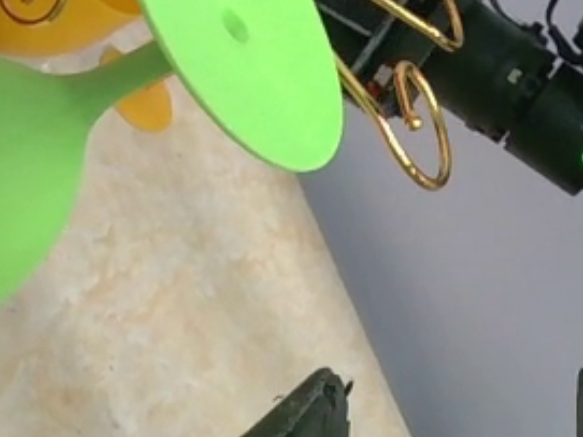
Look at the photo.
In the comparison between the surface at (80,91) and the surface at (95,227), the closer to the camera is the surface at (80,91).
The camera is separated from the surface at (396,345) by 92.6 cm.
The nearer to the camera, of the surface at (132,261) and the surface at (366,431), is the surface at (132,261).
